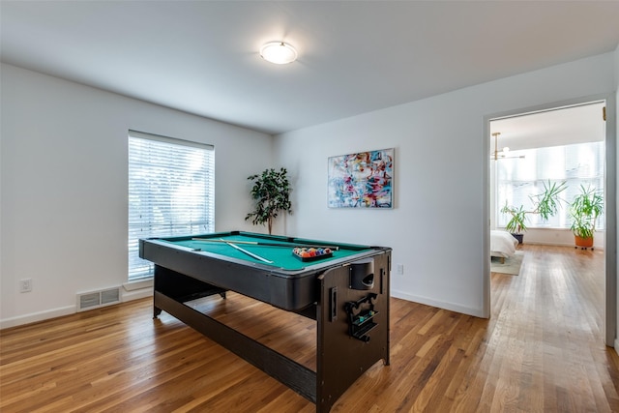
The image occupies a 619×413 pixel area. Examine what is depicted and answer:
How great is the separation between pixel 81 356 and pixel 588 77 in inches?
185

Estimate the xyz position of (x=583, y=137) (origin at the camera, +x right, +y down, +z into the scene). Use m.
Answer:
(5.84, -1.46, 5.75)

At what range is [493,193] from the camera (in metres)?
7.86

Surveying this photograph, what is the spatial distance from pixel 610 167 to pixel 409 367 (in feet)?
7.49

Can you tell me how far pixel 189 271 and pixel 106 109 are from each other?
232 cm

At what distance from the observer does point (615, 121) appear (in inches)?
86.2

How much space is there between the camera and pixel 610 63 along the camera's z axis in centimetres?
224

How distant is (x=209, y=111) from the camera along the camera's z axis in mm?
3697

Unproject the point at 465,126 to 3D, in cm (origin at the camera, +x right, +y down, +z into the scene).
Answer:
(169, -87, 292)

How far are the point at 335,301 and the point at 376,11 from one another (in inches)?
72.5

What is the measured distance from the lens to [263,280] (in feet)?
4.85

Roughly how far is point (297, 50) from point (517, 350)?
2988mm

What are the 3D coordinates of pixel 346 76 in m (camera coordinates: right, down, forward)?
(0.37, -1.28, 2.67)

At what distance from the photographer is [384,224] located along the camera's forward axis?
354 centimetres

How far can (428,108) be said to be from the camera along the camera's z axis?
10.4 ft

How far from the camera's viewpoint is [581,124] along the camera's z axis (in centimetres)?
459

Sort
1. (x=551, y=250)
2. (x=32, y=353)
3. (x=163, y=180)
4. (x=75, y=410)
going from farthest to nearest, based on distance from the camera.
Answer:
1. (x=551, y=250)
2. (x=163, y=180)
3. (x=32, y=353)
4. (x=75, y=410)

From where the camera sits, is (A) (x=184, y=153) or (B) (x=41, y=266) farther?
(A) (x=184, y=153)

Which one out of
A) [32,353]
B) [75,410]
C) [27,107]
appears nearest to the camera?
[75,410]

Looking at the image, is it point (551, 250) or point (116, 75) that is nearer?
point (116, 75)

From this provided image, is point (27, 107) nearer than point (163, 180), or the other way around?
point (27, 107)

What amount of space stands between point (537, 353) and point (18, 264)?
460 centimetres

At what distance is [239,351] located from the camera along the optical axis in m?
1.87
